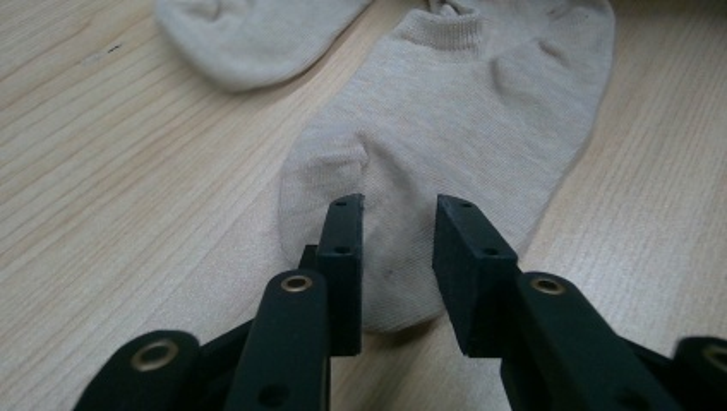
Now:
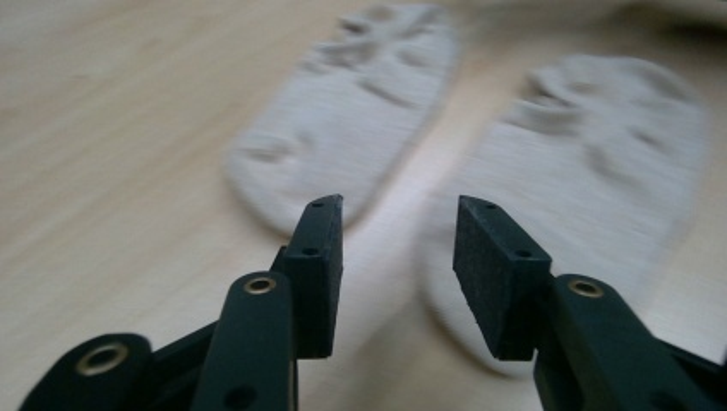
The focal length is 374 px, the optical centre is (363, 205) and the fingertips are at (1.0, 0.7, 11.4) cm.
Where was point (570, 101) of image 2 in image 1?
[469, 10]
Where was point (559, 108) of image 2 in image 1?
[457, 17]
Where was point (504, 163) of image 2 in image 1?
[395, 85]
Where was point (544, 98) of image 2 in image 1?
[445, 6]
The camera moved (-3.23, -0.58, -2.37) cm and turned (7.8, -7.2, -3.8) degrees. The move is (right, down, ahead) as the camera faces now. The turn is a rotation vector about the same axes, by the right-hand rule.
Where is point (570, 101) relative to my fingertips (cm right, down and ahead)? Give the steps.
Same point in image 1: (469, 10)
Lens distortion: small
With the camera's turn undone = (469, 10) rotated by (-7.8, 7.2, 3.8) degrees = (525, 72)
Shift in x = 525 - 570 = -45 px
Pixels from centre = 525 - 363 = 162 px
Depth = (focal length * move right - pixels from centre * move ahead) / shift = (374 * (-3.23) - 162 * (-2.37)) / (-45) = (-1208.02 - (-383.94)) / (-45) = -824.08 / (-45) = 18.3 cm
Right of the camera = (x - centre x) * depth / focal length = (570 - 363) * 18.3 / 374 = 10.1 cm
Down from the camera = (y - centre y) * depth / focal length = (101 - 205) * 18.3 / 374 = -5.1 cm
From the fingertips = (right, down, depth) - fingertips = (10.1, -5.1, 18.3) - (1.0, 0.7, 11.4) = (9.1, -5.8, 6.9) cm
Would the fingertips close on that exact spot? no
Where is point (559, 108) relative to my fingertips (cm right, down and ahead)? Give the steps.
Same point in image 1: (457, 17)
Lens distortion: small
With the camera's turn undone = (457, 17) rotated by (-7.8, 7.2, 3.8) degrees = (513, 79)
Shift in x = 513 - 559 = -46 px
Pixels from centre = 513 - 363 = 150 px
Depth = (focal length * move right - pixels from centre * move ahead) / shift = (374 * (-3.23) - 150 * (-2.37)) / (-46) = (-1208.02 - (-355.5)) / (-46) = -852.52 / (-46) = 18.5 cm
Right of the camera = (x - centre x) * depth / focal length = (559 - 363) * 18.5 / 374 = 9.7 cm
Down from the camera = (y - centre y) * depth / focal length = (108 - 205) * 18.5 / 374 = -4.8 cm
From the fingertips = (right, down, depth) - fingertips = (9.7, -4.8, 18.5) - (1.0, 0.7, 11.4) = (8.7, -5.5, 7.1) cm
Would the fingertips close on that exact spot? no
